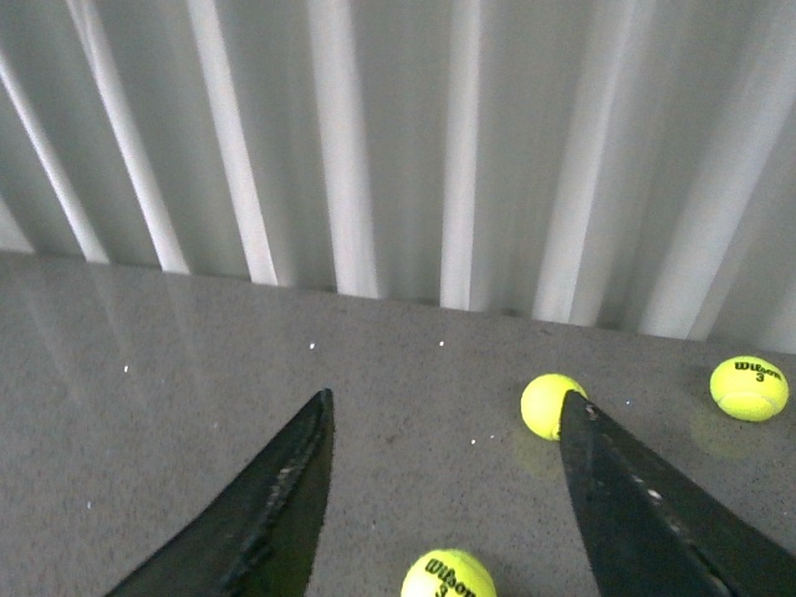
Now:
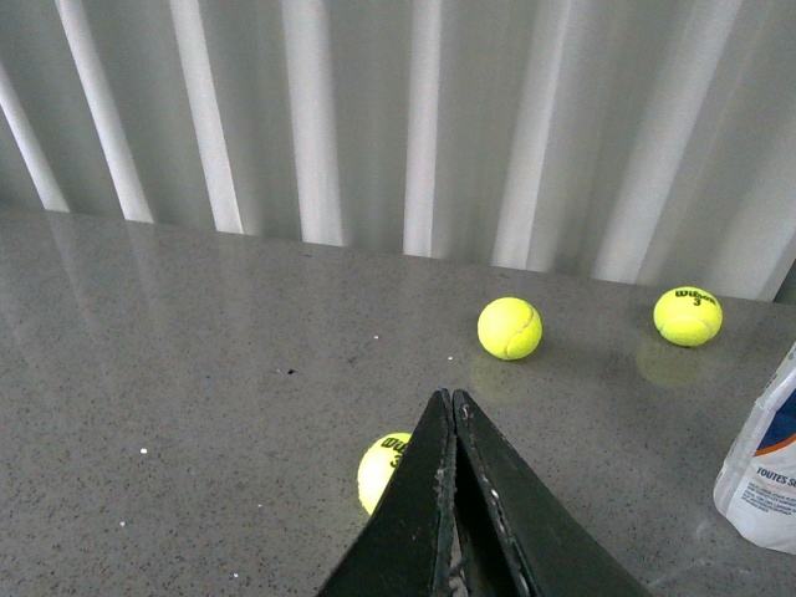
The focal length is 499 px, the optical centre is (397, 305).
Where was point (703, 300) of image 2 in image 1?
[767, 375]
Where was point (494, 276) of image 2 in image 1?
[535, 333]
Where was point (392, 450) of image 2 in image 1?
[437, 578]
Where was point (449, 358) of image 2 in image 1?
[491, 437]
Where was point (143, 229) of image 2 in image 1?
[180, 282]
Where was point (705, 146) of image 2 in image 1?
[768, 202]
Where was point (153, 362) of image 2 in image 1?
[192, 443]
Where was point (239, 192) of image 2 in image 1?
[273, 246]
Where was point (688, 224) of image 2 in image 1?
[746, 281]
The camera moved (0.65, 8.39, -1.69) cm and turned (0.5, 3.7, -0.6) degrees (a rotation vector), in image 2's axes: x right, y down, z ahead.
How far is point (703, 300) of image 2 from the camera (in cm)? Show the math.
Match in image 1: (767, 375)
Lens distortion: small
Without the rotation = (767, 375) rotated by (-0.5, -3.7, 0.6) degrees = (719, 380)
Disparity in y = 380 - 300 = 80 px
Pixels from centre = 380 - 305 = 75 px
Depth = (focal length × move down - pixels from centre × move ahead) / disparity = (499 × 8.39 - 75 × (-1.69)) / 80 = (4186.61 - (-126.75)) / 80 = 4313.36 / 80 = 53.9 cm
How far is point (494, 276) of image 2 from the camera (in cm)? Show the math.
Match in image 1: (535, 333)
Lens distortion: small
Without the rotation = (535, 333) rotated by (-0.5, -3.7, 0.6) degrees = (501, 338)
Disparity in y = 338 - 276 = 62 px
Pixels from centre = 338 - 305 = 33 px
Depth = (focal length × move down - pixels from centre × move ahead) / disparity = (499 × 8.39 - 33 × (-1.69)) / 62 = (4186.61 - (-55.77)) / 62 = 4242.38 / 62 = 68.4 cm
